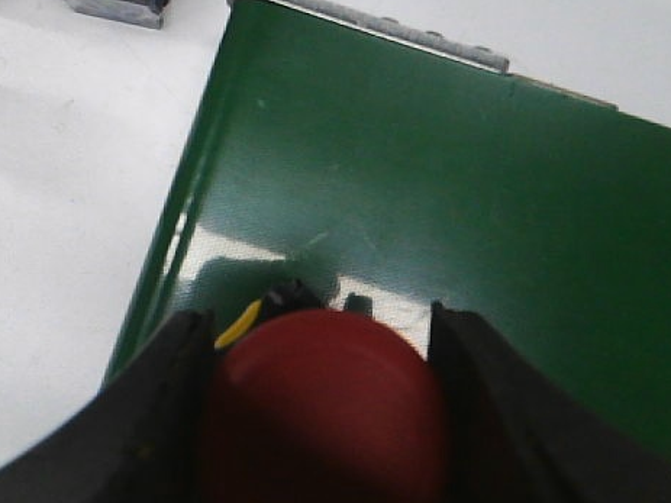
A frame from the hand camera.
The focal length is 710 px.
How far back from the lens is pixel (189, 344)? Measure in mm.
It's about 109 mm away.
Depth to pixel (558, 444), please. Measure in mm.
82 mm, roughly.
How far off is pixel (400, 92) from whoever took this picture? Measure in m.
0.193 m from the camera.
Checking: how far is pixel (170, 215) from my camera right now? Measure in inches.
7.5 in from the camera.
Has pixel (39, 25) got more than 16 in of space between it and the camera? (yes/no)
No.
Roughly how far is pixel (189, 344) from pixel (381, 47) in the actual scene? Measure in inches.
Straight line: 4.5 in.
